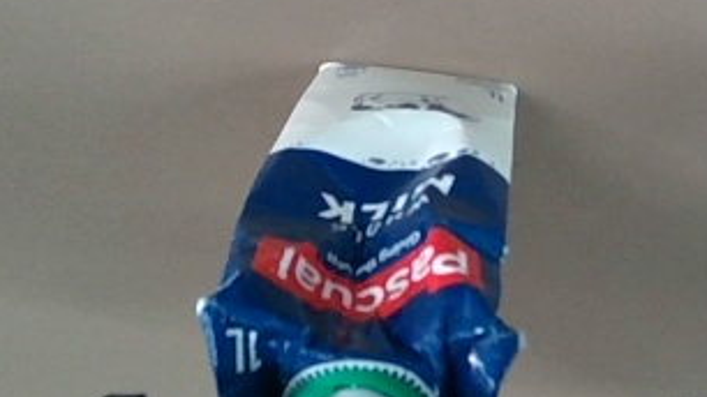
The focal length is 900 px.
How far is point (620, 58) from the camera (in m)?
0.34
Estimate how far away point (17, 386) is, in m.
0.38
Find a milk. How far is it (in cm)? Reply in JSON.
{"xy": [356, 326], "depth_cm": 17.8}
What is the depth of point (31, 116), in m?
0.35
